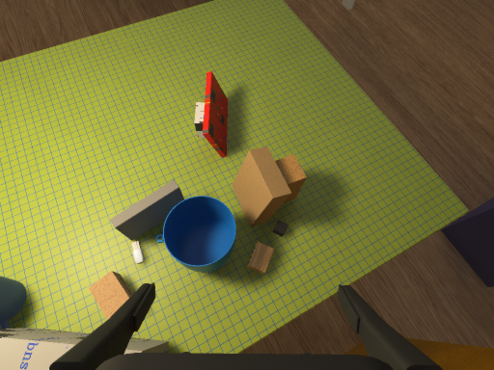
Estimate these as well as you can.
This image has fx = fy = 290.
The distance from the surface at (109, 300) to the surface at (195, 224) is 181 mm.
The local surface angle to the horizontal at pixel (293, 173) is 0°.
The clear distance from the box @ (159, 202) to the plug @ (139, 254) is 7 mm.
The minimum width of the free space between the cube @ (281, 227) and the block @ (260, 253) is 31 mm.
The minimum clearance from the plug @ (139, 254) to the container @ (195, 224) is 55 mm.
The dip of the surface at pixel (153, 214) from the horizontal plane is 90°.
